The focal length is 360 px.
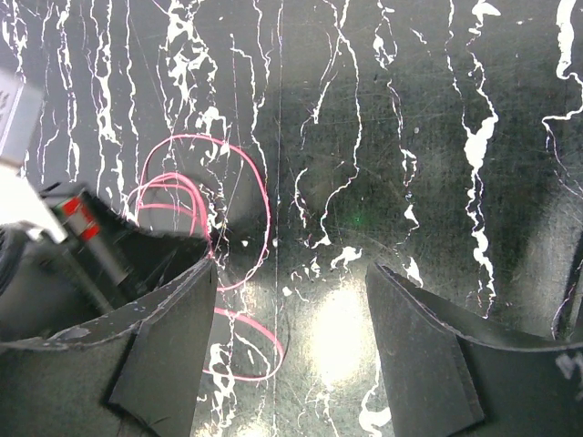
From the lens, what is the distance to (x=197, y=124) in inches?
11.26

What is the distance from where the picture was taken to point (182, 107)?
11.51 inches

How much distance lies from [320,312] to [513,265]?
121mm

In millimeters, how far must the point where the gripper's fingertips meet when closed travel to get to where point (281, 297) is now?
116

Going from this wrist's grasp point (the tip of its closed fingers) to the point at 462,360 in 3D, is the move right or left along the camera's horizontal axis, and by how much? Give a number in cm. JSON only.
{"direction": "right", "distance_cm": 3.3}

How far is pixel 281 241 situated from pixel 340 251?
0.045 m

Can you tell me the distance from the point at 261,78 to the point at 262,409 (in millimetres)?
249

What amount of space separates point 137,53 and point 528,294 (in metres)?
0.347

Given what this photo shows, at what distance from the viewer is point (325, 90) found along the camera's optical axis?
0.232 meters

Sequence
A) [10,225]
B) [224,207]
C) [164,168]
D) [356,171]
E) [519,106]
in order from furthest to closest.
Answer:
[164,168]
[224,207]
[356,171]
[519,106]
[10,225]

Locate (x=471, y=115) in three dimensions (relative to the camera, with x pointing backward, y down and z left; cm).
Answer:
(-19.4, -5.9, -9.6)

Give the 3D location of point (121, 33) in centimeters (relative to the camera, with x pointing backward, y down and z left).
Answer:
(-32.1, -17.2, 15.8)

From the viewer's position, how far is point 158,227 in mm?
315

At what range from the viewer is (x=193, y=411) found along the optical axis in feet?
0.378

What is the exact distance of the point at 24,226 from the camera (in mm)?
155

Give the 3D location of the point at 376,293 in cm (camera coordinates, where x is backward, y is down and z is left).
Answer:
(-13.2, 2.6, -3.0)

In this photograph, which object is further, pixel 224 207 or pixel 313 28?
pixel 224 207

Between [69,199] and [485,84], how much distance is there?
0.714 feet

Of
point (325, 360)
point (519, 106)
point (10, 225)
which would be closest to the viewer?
point (10, 225)

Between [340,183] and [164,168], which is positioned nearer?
[340,183]

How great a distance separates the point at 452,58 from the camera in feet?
0.644

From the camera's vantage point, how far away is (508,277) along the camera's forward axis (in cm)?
19.1

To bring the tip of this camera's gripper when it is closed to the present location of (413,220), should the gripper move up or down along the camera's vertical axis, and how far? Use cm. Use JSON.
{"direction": "up", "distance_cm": 2.0}

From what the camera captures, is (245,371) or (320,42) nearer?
(320,42)

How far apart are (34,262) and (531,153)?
25.0 centimetres

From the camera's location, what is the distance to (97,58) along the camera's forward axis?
339mm

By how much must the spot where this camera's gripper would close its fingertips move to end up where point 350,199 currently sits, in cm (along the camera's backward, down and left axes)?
(-8.1, -3.4, -3.7)
